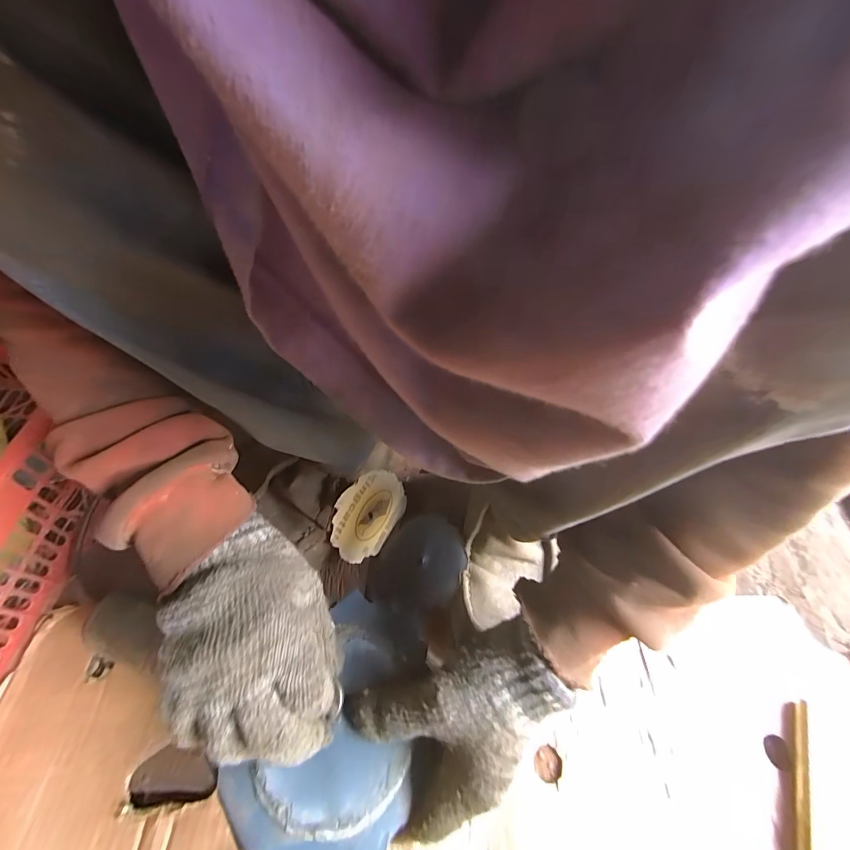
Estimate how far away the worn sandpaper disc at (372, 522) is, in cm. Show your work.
Opposite edges: (394, 474), (340, 557)
True size ≈ 11.0 cm
Size in the image = sqrt((394 - 340)^2 + (557 - 474)^2) = 99 px
Focal length ≈ 380 px
Distance from the camera = focal length * true size / size in the image = 380 * 11.0 / 99 = 42.2 cm
